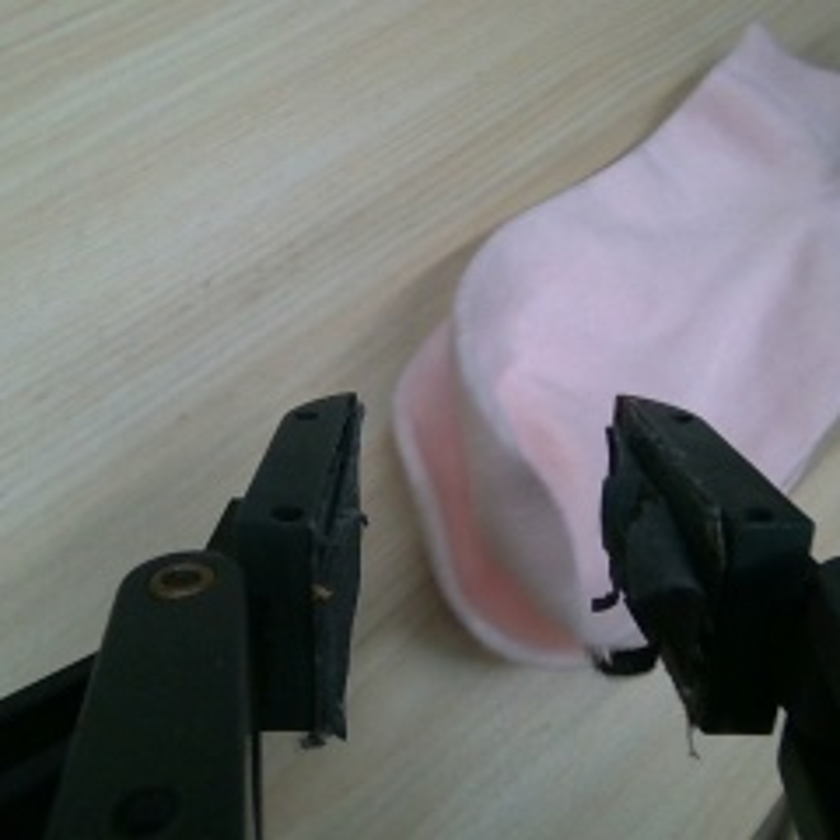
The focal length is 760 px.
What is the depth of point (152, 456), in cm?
14.2
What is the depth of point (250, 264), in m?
0.159
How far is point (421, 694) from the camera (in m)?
0.140
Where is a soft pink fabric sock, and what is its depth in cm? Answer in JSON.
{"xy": [768, 267], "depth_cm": 18.1}
